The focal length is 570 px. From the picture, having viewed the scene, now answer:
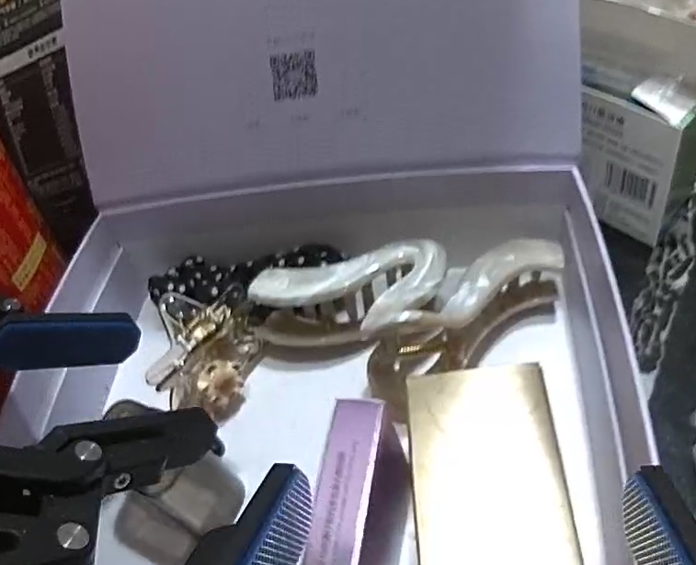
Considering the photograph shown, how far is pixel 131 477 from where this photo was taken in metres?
0.13

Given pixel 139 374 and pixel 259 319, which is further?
pixel 139 374

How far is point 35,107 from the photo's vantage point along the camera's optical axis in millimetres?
257

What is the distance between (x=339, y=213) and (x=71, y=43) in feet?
0.51

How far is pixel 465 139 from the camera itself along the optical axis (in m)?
0.22

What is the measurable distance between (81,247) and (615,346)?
0.23m

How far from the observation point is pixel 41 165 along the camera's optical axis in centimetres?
27.4

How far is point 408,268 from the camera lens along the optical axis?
222 mm

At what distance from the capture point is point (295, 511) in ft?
0.36

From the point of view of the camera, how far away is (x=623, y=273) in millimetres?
243

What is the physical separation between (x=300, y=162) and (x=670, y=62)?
0.557ft

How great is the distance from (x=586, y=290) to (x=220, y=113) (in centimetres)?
16.5

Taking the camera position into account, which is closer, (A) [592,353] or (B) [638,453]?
(B) [638,453]

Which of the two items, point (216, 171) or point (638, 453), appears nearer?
point (638, 453)

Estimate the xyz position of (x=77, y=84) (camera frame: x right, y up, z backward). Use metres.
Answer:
(-0.131, 0.093, -0.235)

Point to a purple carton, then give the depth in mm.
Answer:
(342, 549), 132 mm

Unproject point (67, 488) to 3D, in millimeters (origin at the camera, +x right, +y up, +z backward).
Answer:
(-65, -43, -110)

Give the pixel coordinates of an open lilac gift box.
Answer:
(650, 430)

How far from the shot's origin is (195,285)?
25.8cm

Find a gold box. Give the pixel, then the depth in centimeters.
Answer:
(498, 503), 14.3 centimeters
